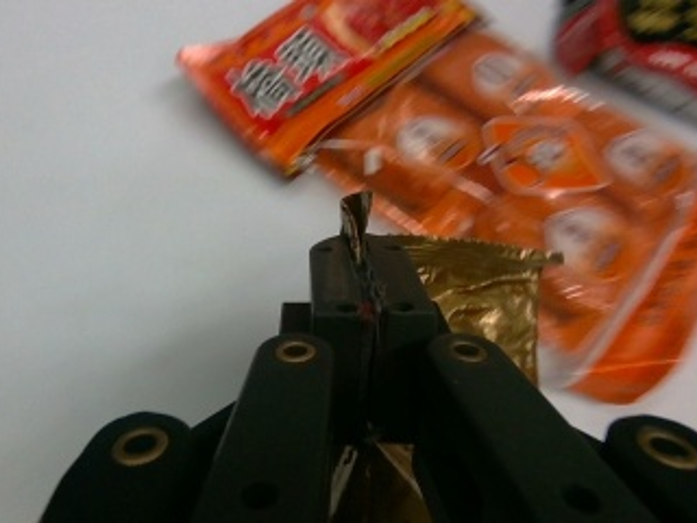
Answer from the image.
From the lens, the surface at (447, 221) is about 0.216 m away.
The distance between the lens and the gold packet @ (488, 295) is 0.111 m.
The segment joining the surface at (164, 114) and the gold packet @ (488, 295) has a length of 0.200 m.
Ranking the surface at (216, 408) and the surface at (164, 114) by depth, the farther comes out as the surface at (164, 114).
The Euclidean distance from the surface at (14, 321) to the surface at (447, 221) measures 0.185 m.
The distance from the camera to the surface at (593, 247) comes out to 0.205 m.
Relative to the camera, the surface at (190, 269) sits at a depth of 0.199 m.
Along the camera's viewing axis, the surface at (14, 321) is 0.176 m out.
